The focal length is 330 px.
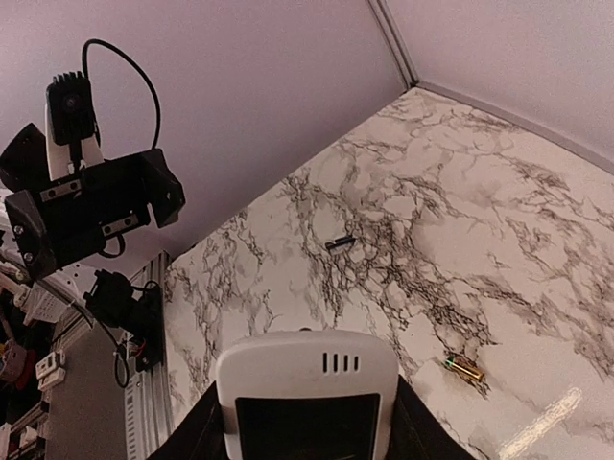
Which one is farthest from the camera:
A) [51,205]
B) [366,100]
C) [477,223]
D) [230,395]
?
[366,100]

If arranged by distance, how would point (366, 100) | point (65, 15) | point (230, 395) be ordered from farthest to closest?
point (366, 100) > point (65, 15) > point (230, 395)

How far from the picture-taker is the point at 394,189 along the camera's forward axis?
49.8 cm

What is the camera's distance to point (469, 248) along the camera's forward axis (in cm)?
36.5

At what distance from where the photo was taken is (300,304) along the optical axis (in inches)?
17.67

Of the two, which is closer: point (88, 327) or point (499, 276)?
point (499, 276)

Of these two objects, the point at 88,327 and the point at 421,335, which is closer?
the point at 421,335

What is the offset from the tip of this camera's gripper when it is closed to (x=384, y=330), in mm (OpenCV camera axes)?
(95, 67, 266)

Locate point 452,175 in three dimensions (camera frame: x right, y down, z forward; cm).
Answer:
(22.6, -7.7, 45.1)

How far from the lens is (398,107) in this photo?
0.641 metres

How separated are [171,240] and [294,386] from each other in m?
0.735

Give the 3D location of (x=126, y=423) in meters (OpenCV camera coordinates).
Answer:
(-0.304, 0.342, 0.454)

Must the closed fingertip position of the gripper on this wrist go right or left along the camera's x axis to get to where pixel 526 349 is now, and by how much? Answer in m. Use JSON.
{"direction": "right", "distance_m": 0.220}

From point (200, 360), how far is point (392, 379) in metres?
0.462

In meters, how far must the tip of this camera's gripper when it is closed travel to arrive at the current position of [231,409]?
0.026

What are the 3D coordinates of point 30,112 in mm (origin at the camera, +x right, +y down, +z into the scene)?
(-540, -231, 482)

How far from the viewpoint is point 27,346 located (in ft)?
5.791

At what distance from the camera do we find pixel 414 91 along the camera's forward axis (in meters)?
0.654

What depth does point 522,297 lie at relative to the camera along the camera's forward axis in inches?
11.49

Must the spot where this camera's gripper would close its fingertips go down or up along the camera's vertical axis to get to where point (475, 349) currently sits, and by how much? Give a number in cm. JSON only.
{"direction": "down", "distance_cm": 7.3}

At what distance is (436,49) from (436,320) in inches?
20.98

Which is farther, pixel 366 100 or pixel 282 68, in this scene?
pixel 366 100

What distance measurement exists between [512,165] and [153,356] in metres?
0.659

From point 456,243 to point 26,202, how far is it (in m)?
0.433

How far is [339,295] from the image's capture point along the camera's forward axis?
425 mm

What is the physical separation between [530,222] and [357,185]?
28.9 centimetres

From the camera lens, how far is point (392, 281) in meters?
0.396
